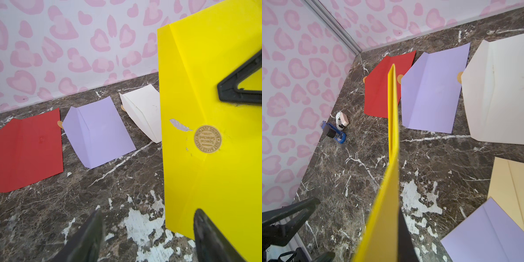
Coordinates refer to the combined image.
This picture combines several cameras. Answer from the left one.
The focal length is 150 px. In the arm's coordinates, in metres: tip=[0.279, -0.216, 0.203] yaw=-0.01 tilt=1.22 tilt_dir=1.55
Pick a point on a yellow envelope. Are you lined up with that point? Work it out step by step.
Yellow envelope: pixel (226, 161)
Where the gripper would land if it went straight down: (145, 255)
Error right in the image ≈ 0.074 m
Error up in the image ≈ 0.048 m
Image right, in the arm's axes = (cos(yaw), sin(yaw)) = (cos(-0.01), sin(-0.01)) = (1.000, -0.010)
Image up, in the arm's axes = (-sin(yaw), cos(yaw)) = (0.010, 1.000)
Move = error right · image right + error up · image up = 0.074 · (1.000, -0.010) + 0.048 · (0.010, 1.000) = (0.074, 0.047) m
Target = tip + move = (0.279, -0.216) + (0.074, 0.047) = (0.353, -0.169) m
Length of the move = √(0.074² + 0.047²) = 0.088 m
Lined up (within 0.02 m)? 0.088 ≥ 0.02, so no
